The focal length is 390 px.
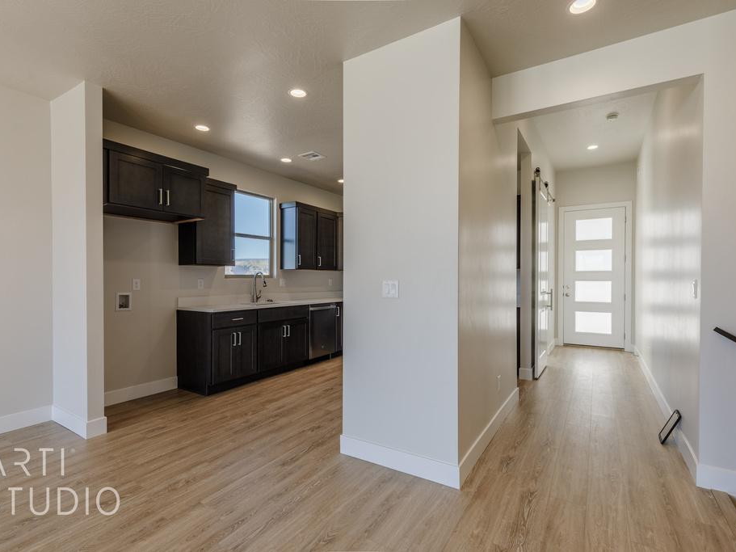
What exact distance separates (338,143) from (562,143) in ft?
9.95

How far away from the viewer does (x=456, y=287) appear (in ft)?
7.39

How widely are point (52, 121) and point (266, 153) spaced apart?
6.50ft

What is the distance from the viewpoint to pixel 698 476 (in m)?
2.27

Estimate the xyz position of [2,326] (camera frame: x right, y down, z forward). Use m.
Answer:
(-2.81, 0.39, 2.95)

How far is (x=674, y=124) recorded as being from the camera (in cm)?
310

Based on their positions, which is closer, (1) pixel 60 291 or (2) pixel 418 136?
(2) pixel 418 136

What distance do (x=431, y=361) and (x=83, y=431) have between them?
2.64m

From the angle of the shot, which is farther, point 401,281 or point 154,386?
point 154,386

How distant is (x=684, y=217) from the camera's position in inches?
106

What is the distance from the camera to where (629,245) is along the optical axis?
20.2ft

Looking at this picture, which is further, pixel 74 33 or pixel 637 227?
pixel 637 227

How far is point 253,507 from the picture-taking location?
6.65 feet

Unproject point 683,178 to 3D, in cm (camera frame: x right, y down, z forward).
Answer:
(218, -68, 277)

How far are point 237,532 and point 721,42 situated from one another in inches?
143

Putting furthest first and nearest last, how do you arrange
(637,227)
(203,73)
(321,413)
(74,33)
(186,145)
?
1. (637,227)
2. (186,145)
3. (321,413)
4. (203,73)
5. (74,33)

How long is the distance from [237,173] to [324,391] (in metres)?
2.86

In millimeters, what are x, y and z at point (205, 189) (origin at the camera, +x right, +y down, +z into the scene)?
(-1700, -903, 4072)

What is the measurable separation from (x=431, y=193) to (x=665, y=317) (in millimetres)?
2477

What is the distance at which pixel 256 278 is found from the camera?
5163 mm

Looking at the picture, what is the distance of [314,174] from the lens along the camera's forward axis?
5.52 m

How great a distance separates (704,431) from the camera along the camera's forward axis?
7.43 ft

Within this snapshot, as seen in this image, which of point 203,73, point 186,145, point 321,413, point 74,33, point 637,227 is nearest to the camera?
point 74,33
